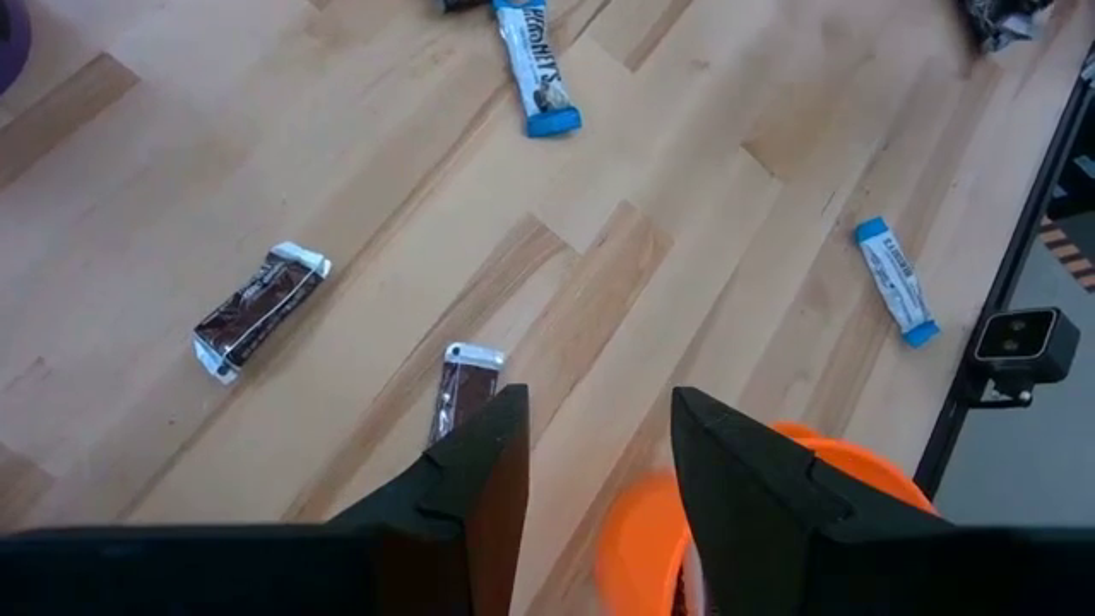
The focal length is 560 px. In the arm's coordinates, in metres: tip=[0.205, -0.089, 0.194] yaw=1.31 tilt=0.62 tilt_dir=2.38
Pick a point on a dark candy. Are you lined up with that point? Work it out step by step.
Dark candy: pixel (464, 390)
Where the gripper would land if lowered vertically: (451, 414)
Offset right in the picture ≈ 0.005 m
Offset up in the picture ≈ 0.013 m
Picture right, in the arm's axes = (cos(yaw), sin(yaw)) = (cos(1.31), sin(1.31)) = (0.258, 0.966)
Picture up, in the arm's axes = (-sin(yaw), cos(yaw)) = (-0.966, 0.258)
Move = offset right × picture right + offset up × picture up = 0.005 × (0.258, 0.966) + 0.013 × (-0.966, 0.258) = (-0.011, 0.008) m
New position = tip + move = (0.205, -0.089) + (-0.011, 0.008) = (0.194, -0.081) m
Distance to move = √((-0.011)² + 0.008²) = 0.014 m
Lined up (within 0.02 m)? 0.014 < 0.02, so yes
